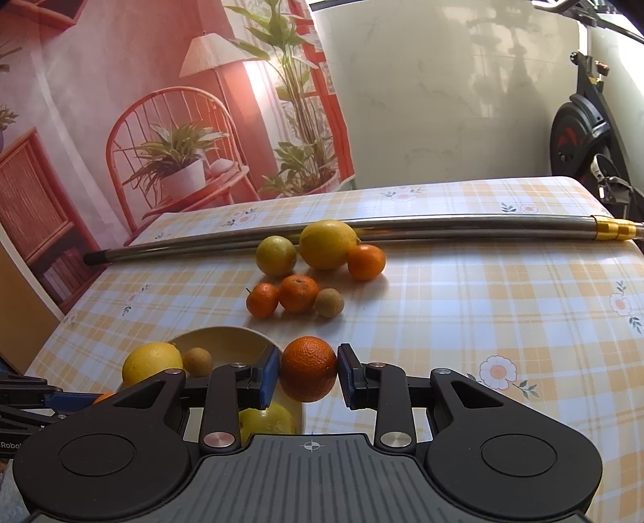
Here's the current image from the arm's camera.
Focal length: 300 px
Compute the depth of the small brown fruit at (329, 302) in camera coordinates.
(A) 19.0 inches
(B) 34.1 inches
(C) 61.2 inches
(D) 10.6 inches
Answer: (D) 10.6 inches
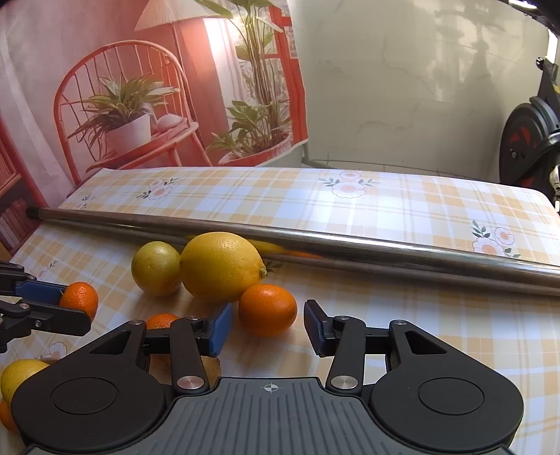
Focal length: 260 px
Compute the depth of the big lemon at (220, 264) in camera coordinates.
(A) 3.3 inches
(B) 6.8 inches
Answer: (B) 6.8 inches
